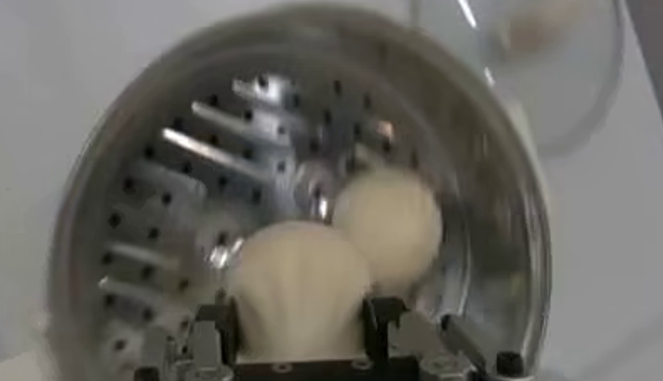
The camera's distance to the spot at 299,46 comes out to 35 cm.
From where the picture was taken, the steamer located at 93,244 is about 32 cm away.
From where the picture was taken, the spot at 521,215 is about 38 cm away.
